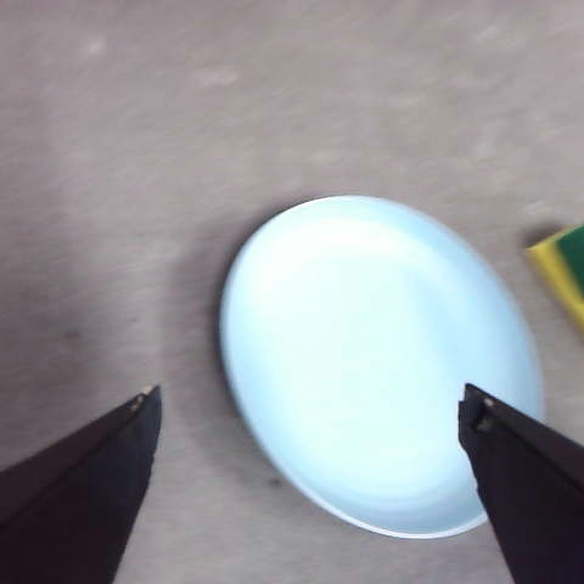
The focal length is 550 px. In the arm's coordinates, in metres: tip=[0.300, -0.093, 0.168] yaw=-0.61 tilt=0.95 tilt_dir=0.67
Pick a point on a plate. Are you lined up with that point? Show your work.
Plate: pixel (363, 313)
Where the gripper would land if lowered vertically: (186, 513)
Gap right in the image: about 0.094 m
Gap up in the image: about 0.120 m
Image right, in the arm's axes = (cos(yaw), sin(yaw)) = (cos(-0.61), sin(-0.61)) = (0.820, -0.573)
Image up, in the arm's axes = (-sin(yaw), cos(yaw)) = (0.573, 0.820)
Move = gap right * image right + gap up * image up = 0.094 * (0.820, -0.573) + 0.120 * (0.573, 0.820) = (0.146, 0.045) m
Goal = tip + move = (0.300, -0.093) + (0.146, 0.045) = (0.446, -0.048) m
Distance to move = sqrt(0.146^2 + 0.045^2) = 0.153 m
Lined up (within 0.02 m)? 0.153 >= 0.02, so no
